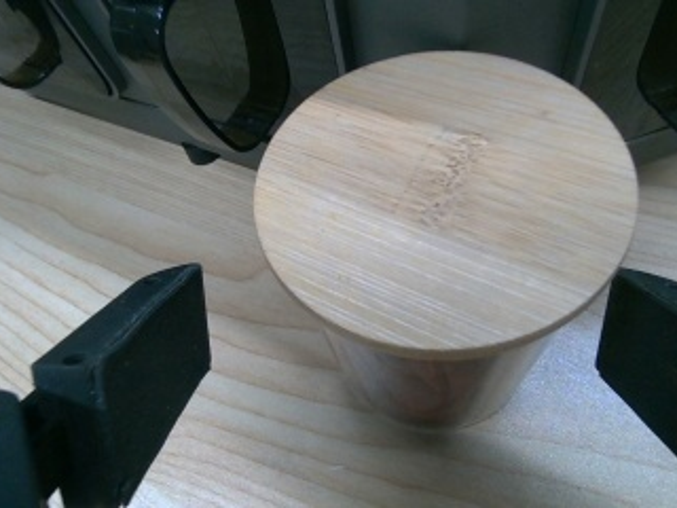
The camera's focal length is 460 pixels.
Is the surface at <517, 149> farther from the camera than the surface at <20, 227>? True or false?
False

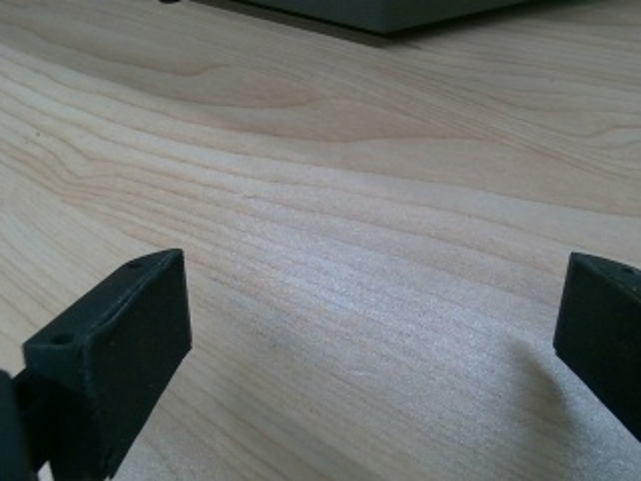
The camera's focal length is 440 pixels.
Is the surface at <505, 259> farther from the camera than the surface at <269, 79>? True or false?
False

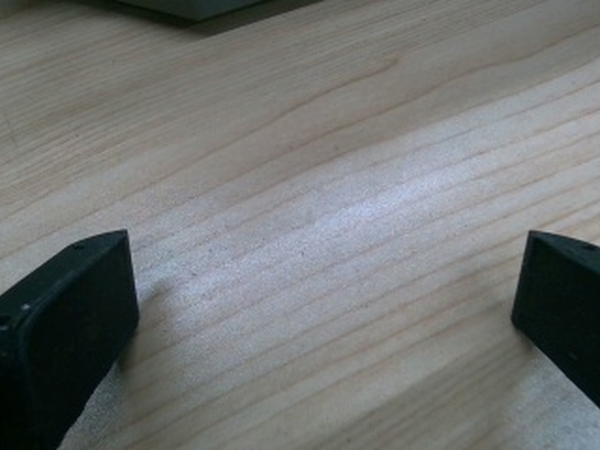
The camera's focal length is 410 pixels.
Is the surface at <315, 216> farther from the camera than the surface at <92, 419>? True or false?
True

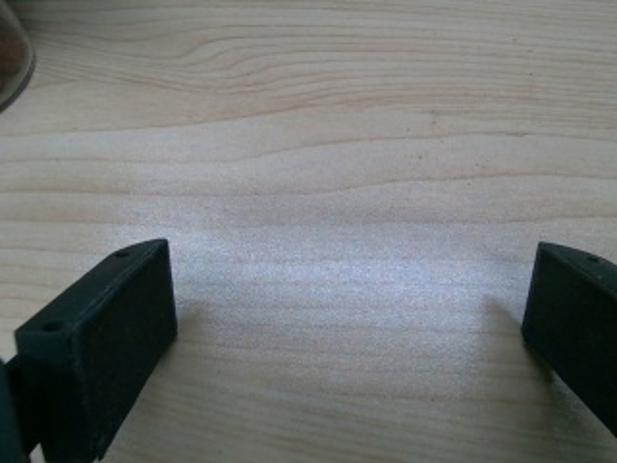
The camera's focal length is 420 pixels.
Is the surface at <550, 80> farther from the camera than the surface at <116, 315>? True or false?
True

